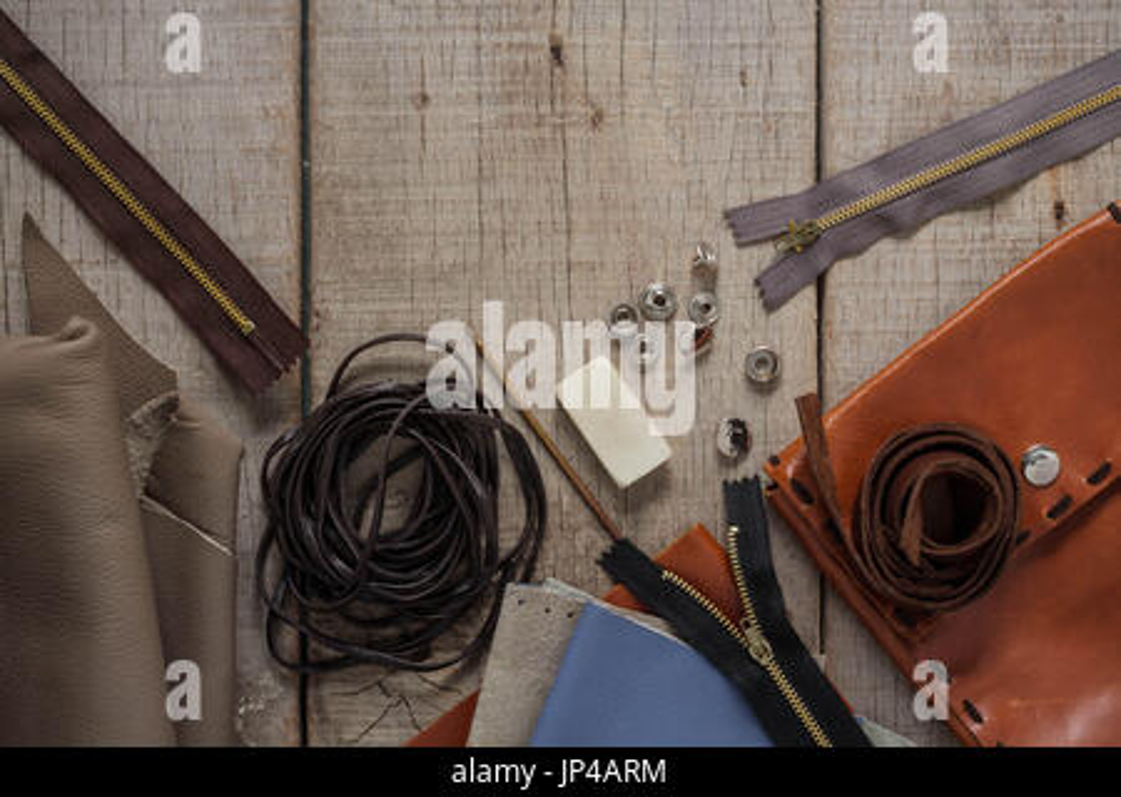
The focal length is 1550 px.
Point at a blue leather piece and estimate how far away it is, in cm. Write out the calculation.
Position in the image: (641, 693)
Edge pixels: (556, 678), (753, 716)
Size in the image = sqrt((753 - 556)^2 + (716 - 678)^2) = 201 px
True size ≈ 6.6 cm
Depth = focal length * true size / size in the image = 1550 * 6.6 / 201 = 50.9 cm
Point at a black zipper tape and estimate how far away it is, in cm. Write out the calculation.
Position in the image: (778, 621)
Edge pixels: (726, 481), (840, 745)
Size in the image = sqrt((840 - 726)^2 + (745 - 481)^2) = 288 px
True size ≈ 9.8 cm
Depth = focal length * true size / size in the image = 1550 * 9.8 / 288 = 52.7 cm
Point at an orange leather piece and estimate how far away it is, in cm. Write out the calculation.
Position in the image: (676, 559)
Edge pixels: (407, 745), (726, 554)
Size in the image = sqrt((726 - 407)^2 + (745 - 554)^2) = 372 px
True size ≈ 12.8 cm
Depth = focal length * true size / size in the image = 1550 * 12.8 / 372 = 53.3 cm
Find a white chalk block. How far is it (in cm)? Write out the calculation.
Position in the image: (611, 422)
Edge pixels: (579, 369), (646, 471)
Size in the image = sqrt((646 - 579)^2 + (471 - 369)^2) = 122 px
True size ≈ 4.2 cm
Depth = focal length * true size / size in the image = 1550 * 4.2 / 122 = 53.4 cm
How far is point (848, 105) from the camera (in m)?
0.552
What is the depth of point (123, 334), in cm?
53.0
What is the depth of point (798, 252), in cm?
54.9
